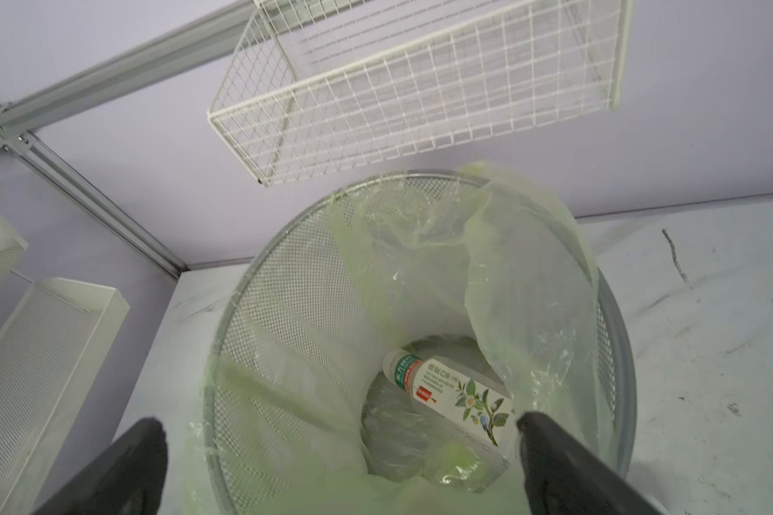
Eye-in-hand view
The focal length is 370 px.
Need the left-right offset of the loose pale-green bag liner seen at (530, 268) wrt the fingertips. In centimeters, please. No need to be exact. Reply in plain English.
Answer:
The lateral move that lines the hand up with the loose pale-green bag liner seen at (530, 268) is 12 cm to the right.
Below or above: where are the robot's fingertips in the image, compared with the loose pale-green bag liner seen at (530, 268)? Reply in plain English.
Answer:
The robot's fingertips appear below the loose pale-green bag liner seen at (530, 268) in the image.
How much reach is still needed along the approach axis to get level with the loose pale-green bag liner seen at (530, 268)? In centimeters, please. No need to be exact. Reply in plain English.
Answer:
In the gripper's forward direction, the gap from the tips to the loose pale-green bag liner seen at (530, 268) measures 12 cm.
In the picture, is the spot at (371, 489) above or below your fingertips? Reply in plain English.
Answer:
The spot at (371, 489) appears below the fingertips in the picture.
